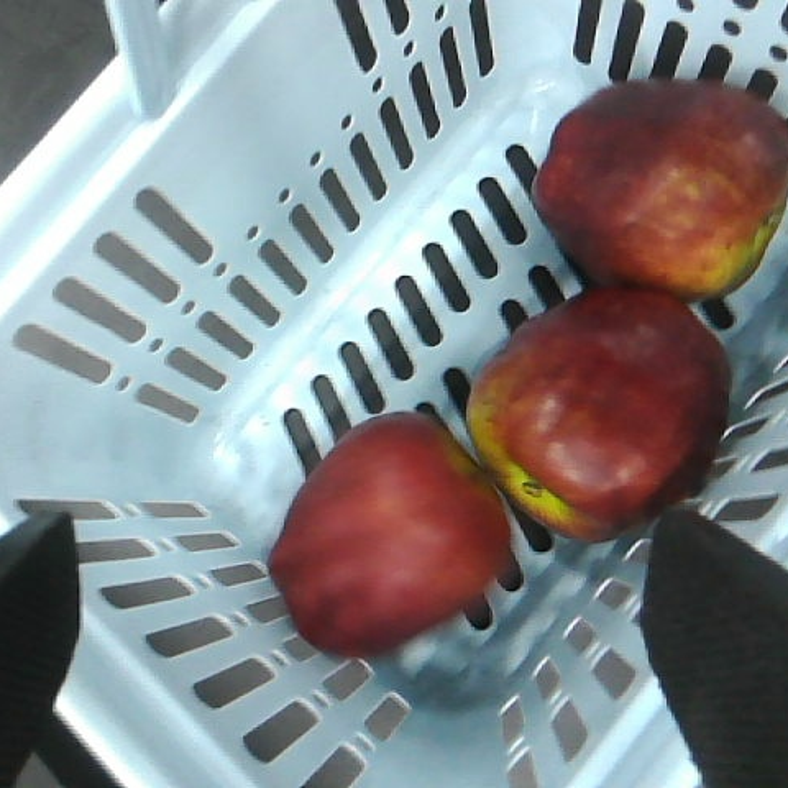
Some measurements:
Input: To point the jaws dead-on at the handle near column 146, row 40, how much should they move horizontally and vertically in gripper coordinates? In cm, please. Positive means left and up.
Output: (5.0, 7.4)
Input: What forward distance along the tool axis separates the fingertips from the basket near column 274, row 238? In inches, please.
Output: 7.0
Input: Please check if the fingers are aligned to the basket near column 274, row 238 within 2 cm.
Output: no
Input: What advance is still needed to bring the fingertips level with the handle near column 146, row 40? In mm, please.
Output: 103
